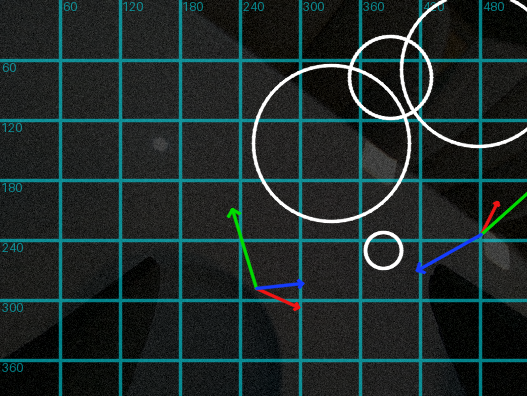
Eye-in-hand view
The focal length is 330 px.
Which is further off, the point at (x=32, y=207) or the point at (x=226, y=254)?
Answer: The point at (x=226, y=254).
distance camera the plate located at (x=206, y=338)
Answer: 31.4 cm.
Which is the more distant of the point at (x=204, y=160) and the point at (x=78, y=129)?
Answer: The point at (x=204, y=160).
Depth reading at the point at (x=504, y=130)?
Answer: 72.1 cm.
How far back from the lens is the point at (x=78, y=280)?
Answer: 28.6 cm.
